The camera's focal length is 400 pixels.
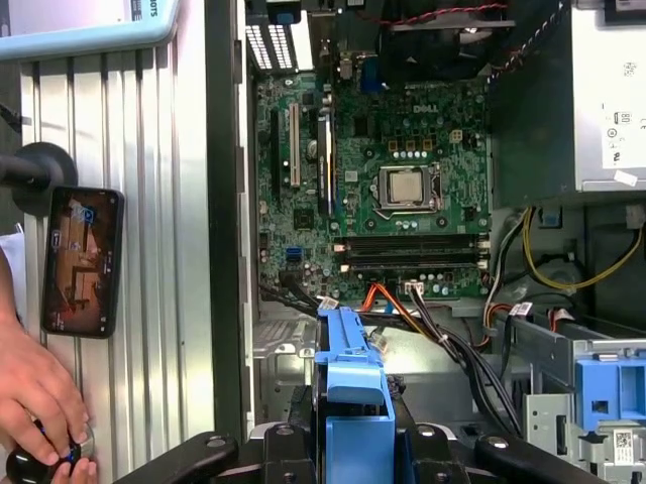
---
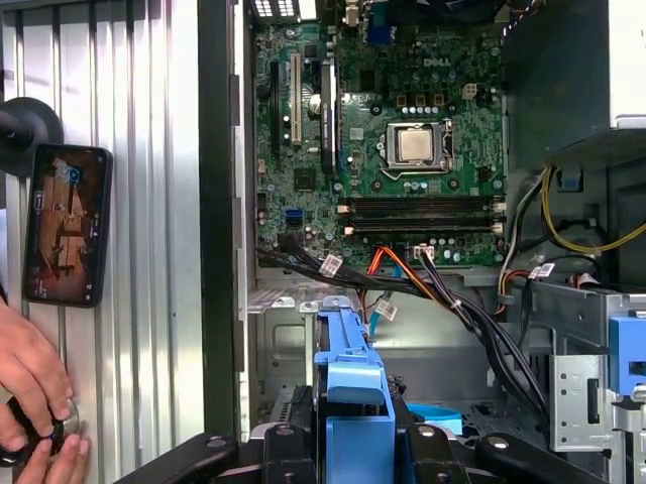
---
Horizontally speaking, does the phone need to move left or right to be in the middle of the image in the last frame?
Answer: Right.
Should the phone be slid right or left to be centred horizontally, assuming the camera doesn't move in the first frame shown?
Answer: Right.
